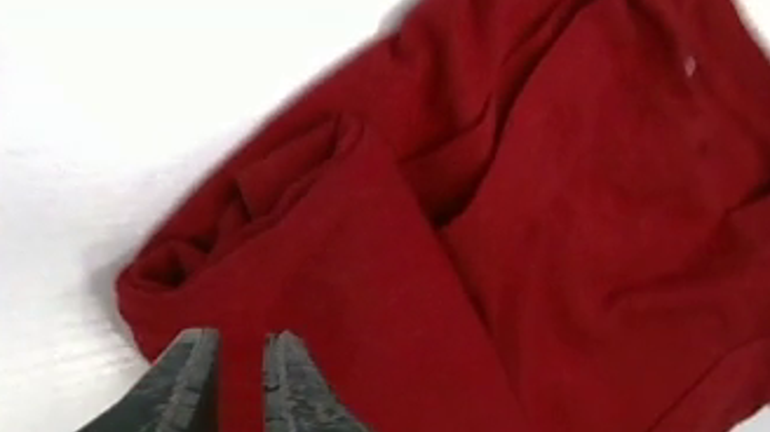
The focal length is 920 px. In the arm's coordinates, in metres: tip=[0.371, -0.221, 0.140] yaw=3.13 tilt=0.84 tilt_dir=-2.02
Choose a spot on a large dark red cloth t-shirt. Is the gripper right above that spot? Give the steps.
Large dark red cloth t-shirt: pixel (531, 235)
Where the gripper would land: (64, 242)
Gap right in the picture ≈ 0.161 m
Gap up in the picture ≈ -0.007 m
Picture right, in the arm's axes = (cos(yaw), sin(yaw)) = (cos(3.13), sin(3.13)) = (-1.000, 0.012)
Picture up, in the arm's axes = (-sin(yaw), cos(yaw)) = (-0.012, -1.000)
Move = gap right × picture right + gap up × picture up = 0.161 × (-1.000, 0.012) + (-0.007) × (-0.012, -1.000) = (-0.161, 0.009) m
Goal = tip + move = (0.371, -0.221) + (-0.161, 0.009) = (0.210, -0.212) m
Length of the move = √((-0.161)² + 0.009²) = 0.161 m
Lined up (within 0.02 m)? 0.161 ≥ 0.02, so no
